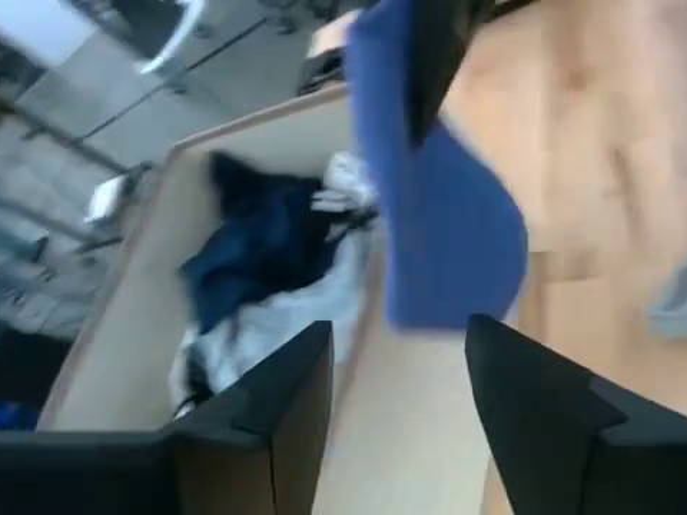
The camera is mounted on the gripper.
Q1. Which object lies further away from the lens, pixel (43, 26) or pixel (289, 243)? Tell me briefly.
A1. From the camera's viewpoint, the farther of pixel (43, 26) and pixel (289, 243) is pixel (43, 26).

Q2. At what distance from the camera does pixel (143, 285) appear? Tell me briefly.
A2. From where the picture was taken, pixel (143, 285) is about 44.2 centimeters away.

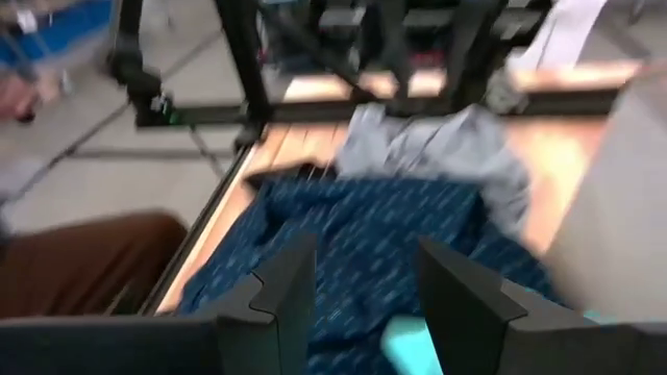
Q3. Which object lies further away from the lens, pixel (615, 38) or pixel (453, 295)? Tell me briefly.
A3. From the camera's viewpoint, the farther of pixel (615, 38) and pixel (453, 295) is pixel (615, 38).

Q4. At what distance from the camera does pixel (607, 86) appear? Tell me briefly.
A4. From where the picture was taken, pixel (607, 86) is about 56.1 centimeters away.

